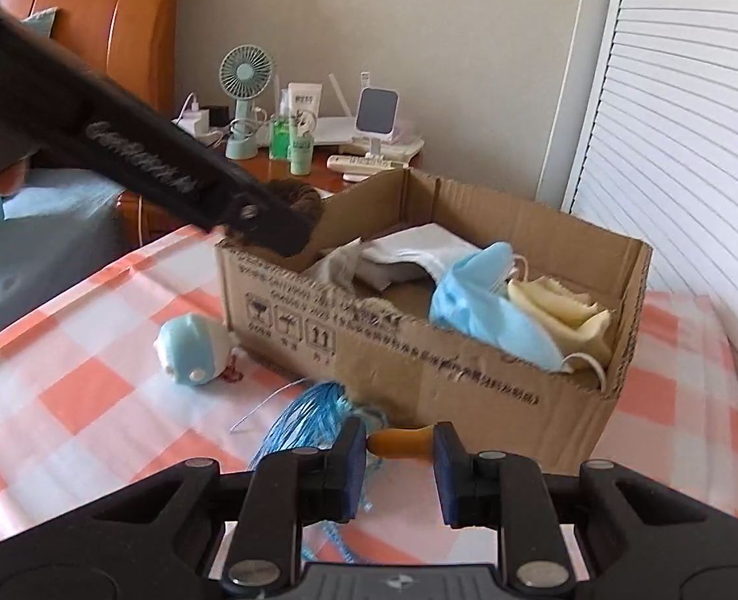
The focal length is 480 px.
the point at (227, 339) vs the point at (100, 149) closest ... The point at (100, 149)
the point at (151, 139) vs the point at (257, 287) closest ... The point at (151, 139)
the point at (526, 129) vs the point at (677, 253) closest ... The point at (677, 253)
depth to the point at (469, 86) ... 95 cm
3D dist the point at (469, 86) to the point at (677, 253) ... 59 cm
